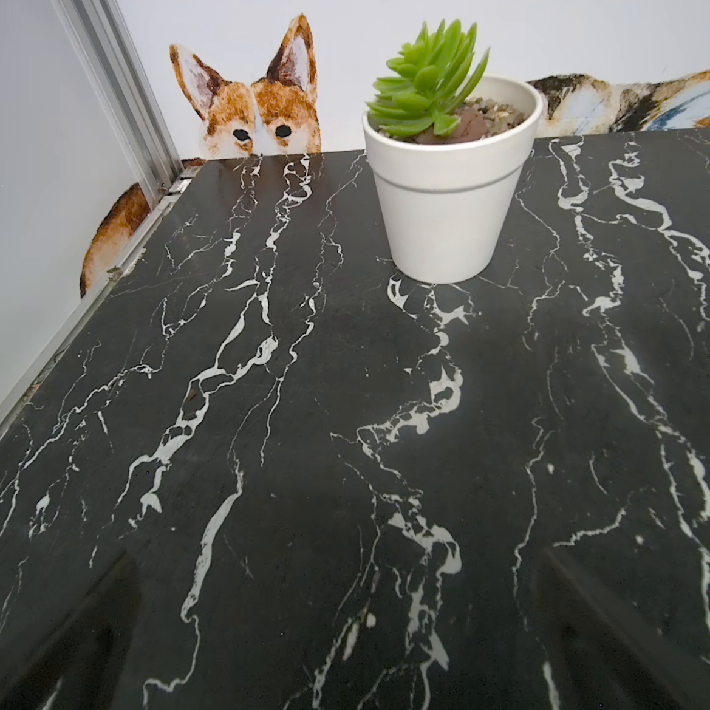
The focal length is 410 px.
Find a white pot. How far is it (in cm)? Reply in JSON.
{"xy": [446, 187], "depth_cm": 20.2}
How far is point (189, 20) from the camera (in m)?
0.377
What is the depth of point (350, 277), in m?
0.278
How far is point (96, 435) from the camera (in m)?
0.224
